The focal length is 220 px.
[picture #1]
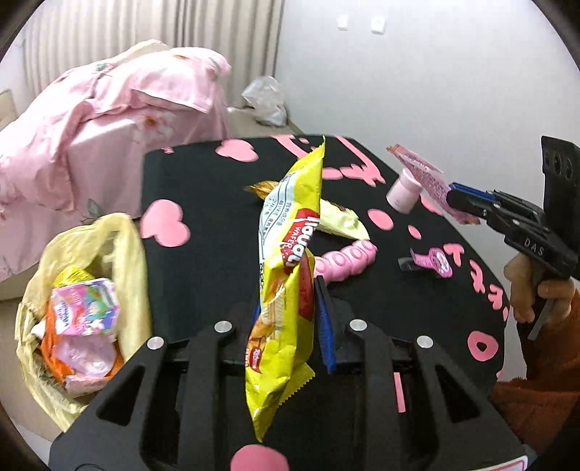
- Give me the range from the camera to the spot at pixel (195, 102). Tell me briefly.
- Approximately 32.9 centimetres.
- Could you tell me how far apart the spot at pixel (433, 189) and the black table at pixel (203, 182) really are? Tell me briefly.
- That's roughly 29.8 centimetres.
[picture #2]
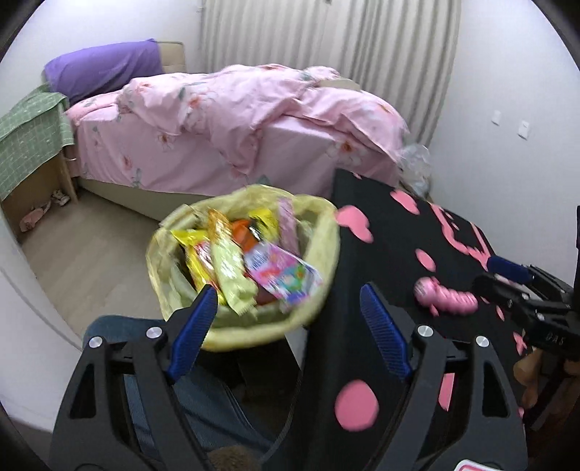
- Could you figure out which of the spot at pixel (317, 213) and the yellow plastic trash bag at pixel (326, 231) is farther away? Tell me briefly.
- My answer is the spot at pixel (317, 213).
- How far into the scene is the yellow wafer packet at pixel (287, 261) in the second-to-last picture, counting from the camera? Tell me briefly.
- 7.6 centimetres or so.
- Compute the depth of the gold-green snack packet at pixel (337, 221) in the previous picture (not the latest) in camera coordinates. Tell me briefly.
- Roughly 26.8 centimetres.
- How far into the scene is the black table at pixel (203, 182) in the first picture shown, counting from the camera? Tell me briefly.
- I'd say 31.3 centimetres.
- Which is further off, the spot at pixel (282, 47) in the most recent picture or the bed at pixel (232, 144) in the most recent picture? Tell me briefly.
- The spot at pixel (282, 47) in the most recent picture, I'd say.
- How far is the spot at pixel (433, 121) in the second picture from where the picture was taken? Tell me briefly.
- Looks like 171.0 centimetres.
